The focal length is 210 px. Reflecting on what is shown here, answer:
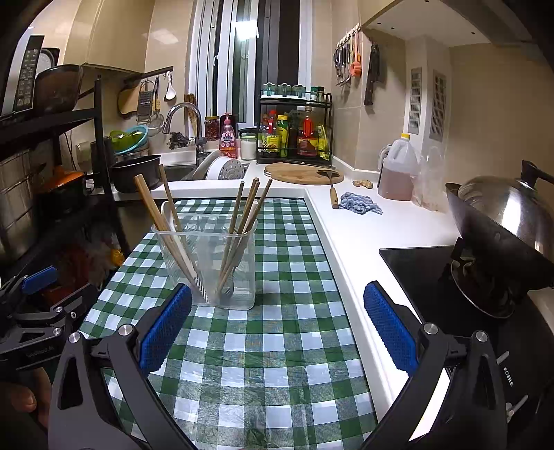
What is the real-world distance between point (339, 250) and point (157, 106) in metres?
1.370

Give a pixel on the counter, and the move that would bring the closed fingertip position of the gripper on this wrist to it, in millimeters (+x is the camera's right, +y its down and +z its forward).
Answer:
[364, 235], offset (201, -15, 334)

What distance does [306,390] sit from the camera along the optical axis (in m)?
0.214

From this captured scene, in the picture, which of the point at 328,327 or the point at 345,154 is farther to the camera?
the point at 345,154

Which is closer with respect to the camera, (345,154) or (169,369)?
(169,369)

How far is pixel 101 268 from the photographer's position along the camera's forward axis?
0.728 meters

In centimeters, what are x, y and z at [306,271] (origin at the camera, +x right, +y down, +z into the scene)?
(6.2, 9.4, 43.7)

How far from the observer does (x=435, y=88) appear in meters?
0.518

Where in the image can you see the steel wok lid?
[502, 204]

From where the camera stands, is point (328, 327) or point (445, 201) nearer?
point (328, 327)

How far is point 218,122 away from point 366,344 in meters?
1.311

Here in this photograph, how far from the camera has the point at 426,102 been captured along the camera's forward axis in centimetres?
55.8

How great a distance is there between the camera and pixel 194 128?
3.829ft

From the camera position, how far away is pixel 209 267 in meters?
0.304

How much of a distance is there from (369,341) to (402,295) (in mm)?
116

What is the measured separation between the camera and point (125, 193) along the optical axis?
0.716 m

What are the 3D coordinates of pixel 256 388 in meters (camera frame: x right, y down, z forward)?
(-0.027, 0.211, 0.218)

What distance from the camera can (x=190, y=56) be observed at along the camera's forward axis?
3.182 feet

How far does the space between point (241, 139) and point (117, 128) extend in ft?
3.016
